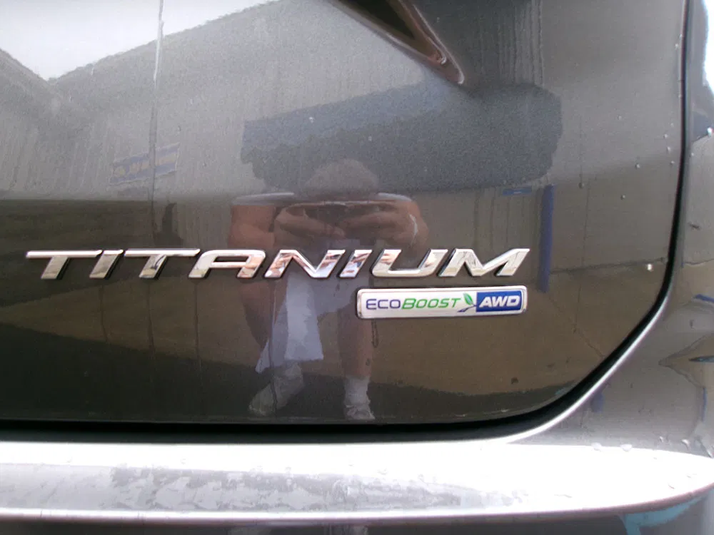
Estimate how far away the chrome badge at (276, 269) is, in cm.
33.6
